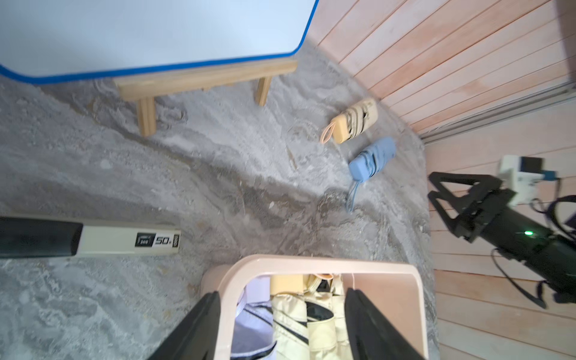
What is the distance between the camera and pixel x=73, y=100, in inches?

Roughly 8.4 in.

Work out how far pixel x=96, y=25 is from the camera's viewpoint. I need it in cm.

Roughly 13.9 cm.

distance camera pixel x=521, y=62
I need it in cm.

Roughly 47.8 cm.

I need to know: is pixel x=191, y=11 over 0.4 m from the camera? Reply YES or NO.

NO.

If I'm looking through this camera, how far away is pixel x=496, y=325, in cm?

Roughly 52.9 cm.

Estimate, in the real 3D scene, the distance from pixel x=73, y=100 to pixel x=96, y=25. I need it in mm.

Roughly 119 mm.

